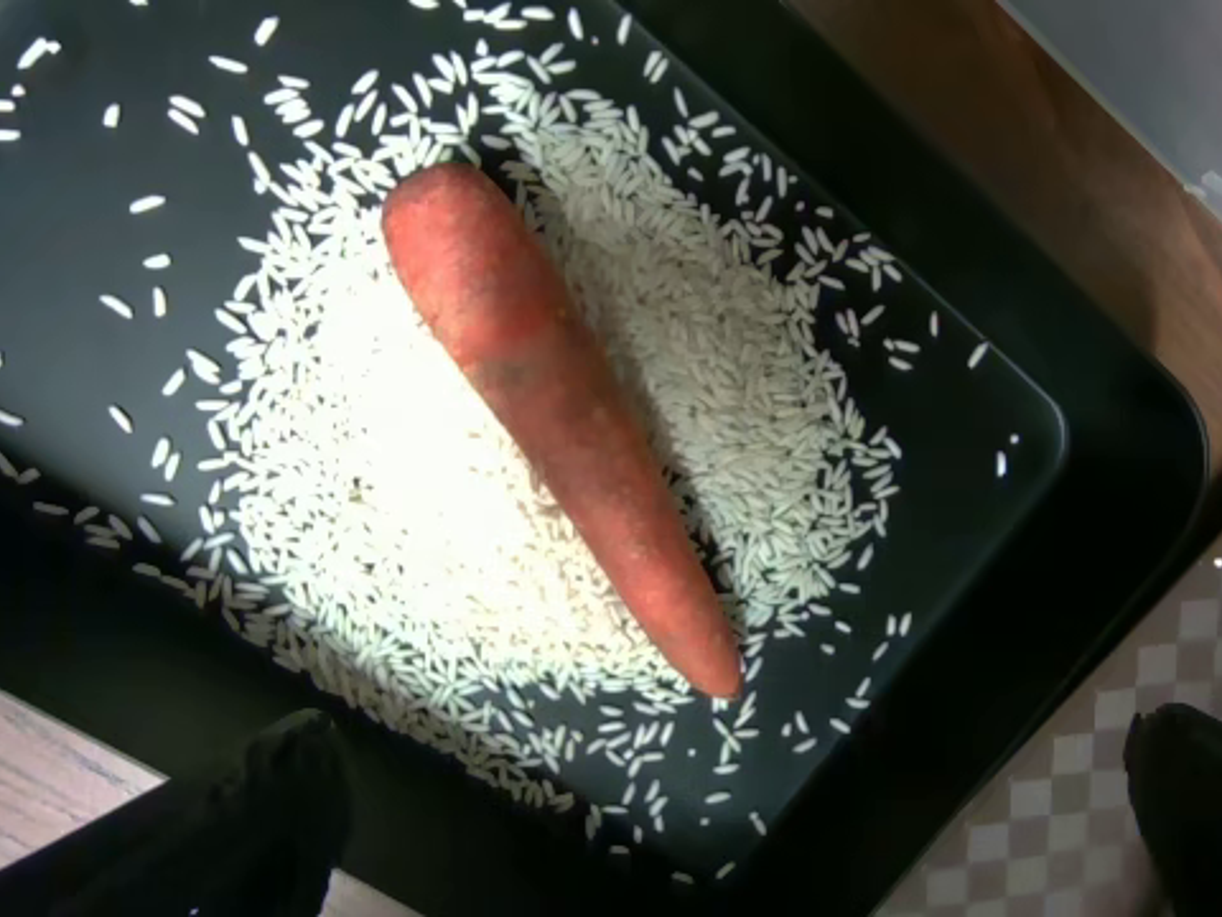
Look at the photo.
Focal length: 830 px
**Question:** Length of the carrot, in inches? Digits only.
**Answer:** 5.1

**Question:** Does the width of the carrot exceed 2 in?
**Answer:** Nope.

